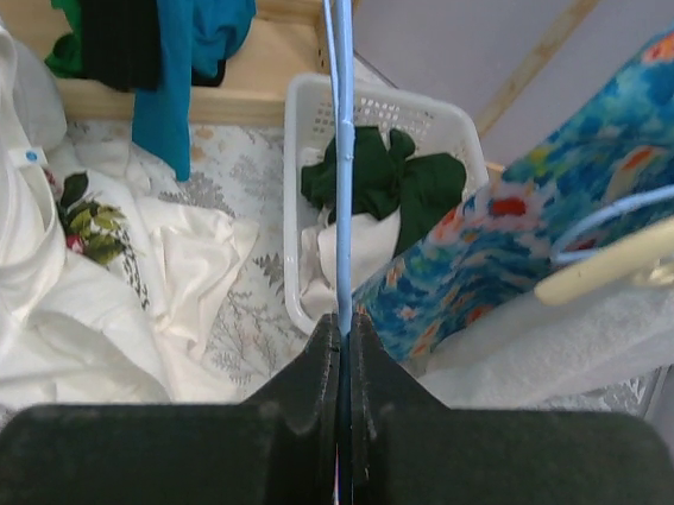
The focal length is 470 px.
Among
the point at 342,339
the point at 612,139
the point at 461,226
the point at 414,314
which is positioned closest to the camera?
the point at 342,339

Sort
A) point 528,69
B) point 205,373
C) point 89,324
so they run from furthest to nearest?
point 528,69 > point 205,373 > point 89,324

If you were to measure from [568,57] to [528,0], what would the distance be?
3.69 inches

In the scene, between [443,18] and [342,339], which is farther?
[443,18]

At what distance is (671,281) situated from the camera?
0.627ft

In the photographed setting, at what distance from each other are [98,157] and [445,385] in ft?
1.571

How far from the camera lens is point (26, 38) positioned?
0.614 metres

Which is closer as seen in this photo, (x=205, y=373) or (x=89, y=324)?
(x=89, y=324)

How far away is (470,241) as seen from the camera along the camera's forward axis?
255 millimetres

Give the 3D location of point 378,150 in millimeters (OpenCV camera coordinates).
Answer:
(49, -118, 544)

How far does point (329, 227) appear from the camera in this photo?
526 millimetres

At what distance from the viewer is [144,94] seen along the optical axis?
0.459 meters

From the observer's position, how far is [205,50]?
608 mm

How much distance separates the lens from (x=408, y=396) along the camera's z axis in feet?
0.266

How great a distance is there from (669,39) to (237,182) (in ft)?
1.679

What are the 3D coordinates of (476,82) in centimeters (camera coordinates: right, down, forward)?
(21.3, -26.0, 71.1)

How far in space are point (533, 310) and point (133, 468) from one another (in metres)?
0.264

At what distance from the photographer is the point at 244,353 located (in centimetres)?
51.4

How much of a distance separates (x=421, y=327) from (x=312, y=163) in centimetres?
36.4

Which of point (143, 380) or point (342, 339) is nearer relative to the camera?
point (342, 339)

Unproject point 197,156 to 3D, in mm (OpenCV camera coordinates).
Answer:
(-180, -125, 614)

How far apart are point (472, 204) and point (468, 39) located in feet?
1.794

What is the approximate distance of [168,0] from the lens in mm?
360
